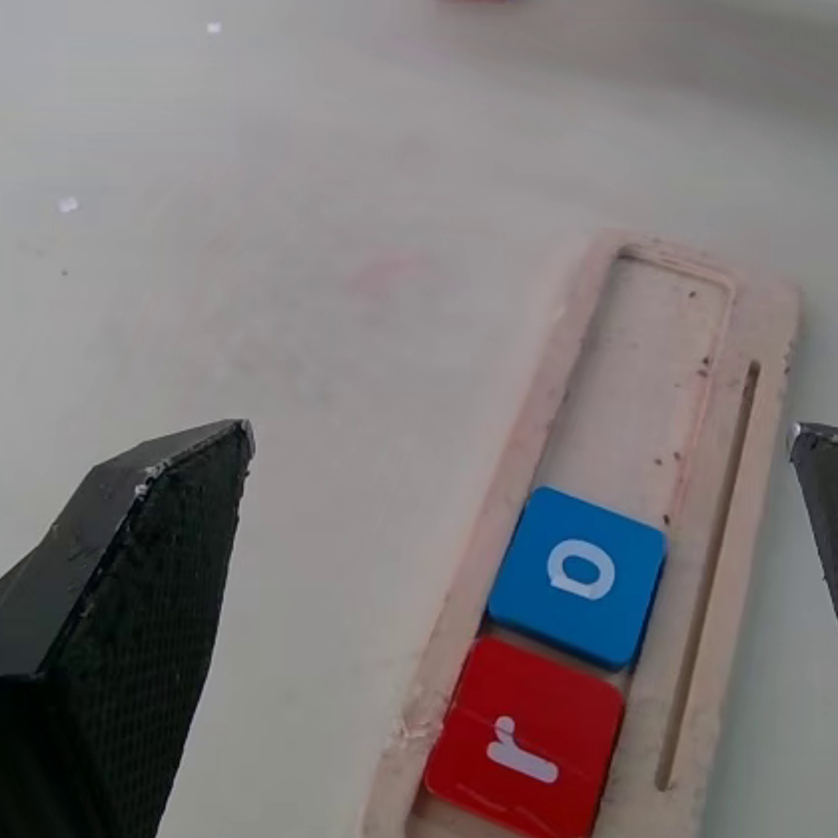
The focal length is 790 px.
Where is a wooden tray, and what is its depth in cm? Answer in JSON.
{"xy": [647, 416], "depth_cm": 20.2}
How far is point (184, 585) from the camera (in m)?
0.08
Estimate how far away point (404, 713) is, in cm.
16.1
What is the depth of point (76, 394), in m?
0.20
